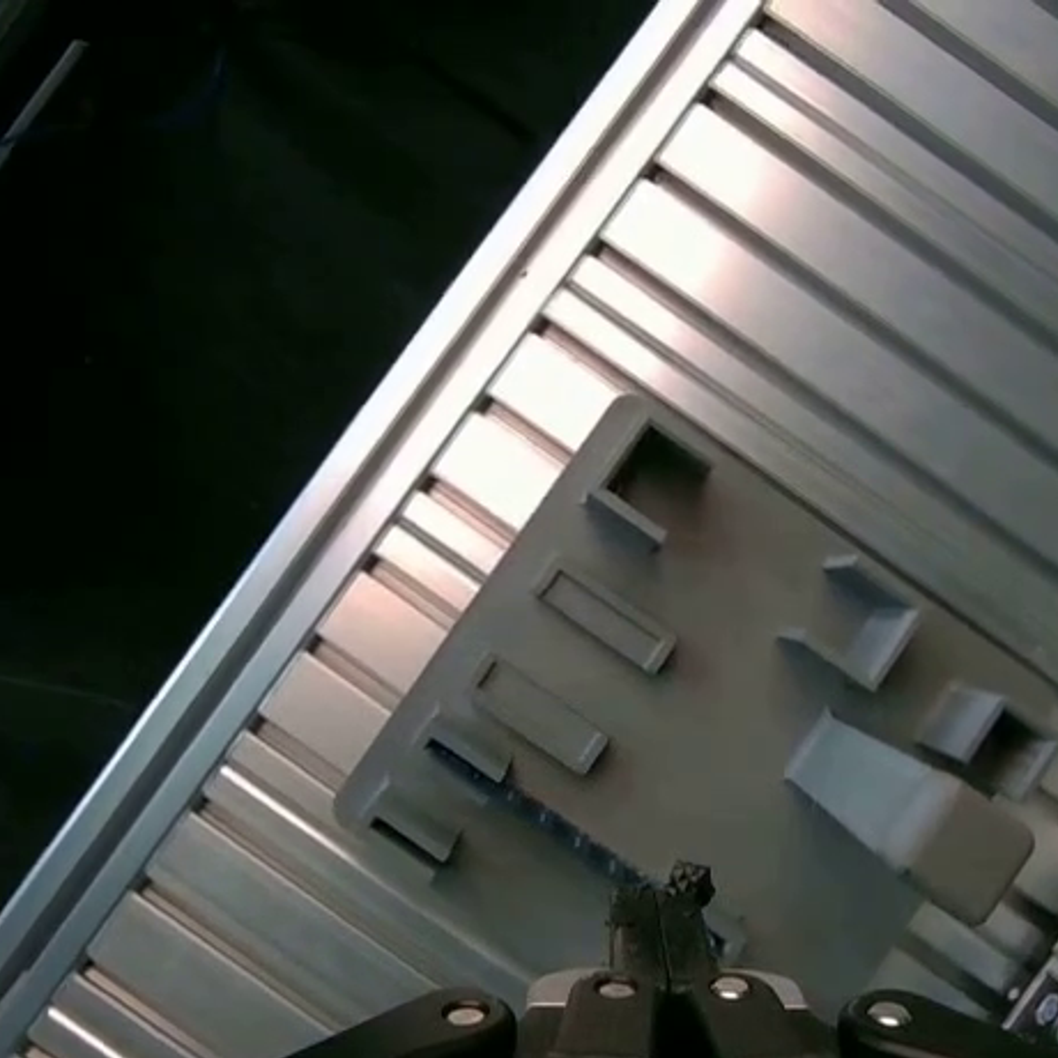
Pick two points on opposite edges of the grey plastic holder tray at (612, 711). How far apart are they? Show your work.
True size: about 21.5 cm
Opposite edges: (475, 600), (907, 917)
Size in pixels = sqrt((907 - 475)^2 + (917 - 600)^2) = 536 px
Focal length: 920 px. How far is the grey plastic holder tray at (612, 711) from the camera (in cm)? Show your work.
Distance = focal length * true size / size in pixels = 920 * 21.5 / 536 = 36.9 cm
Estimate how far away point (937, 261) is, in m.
0.38
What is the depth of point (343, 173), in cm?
117.2
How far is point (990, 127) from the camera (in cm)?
37.6
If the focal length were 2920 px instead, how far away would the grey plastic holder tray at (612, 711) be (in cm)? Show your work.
Distance = focal length * true size / size in pixels = 2920 * 21.5 / 536 = 117.1 cm
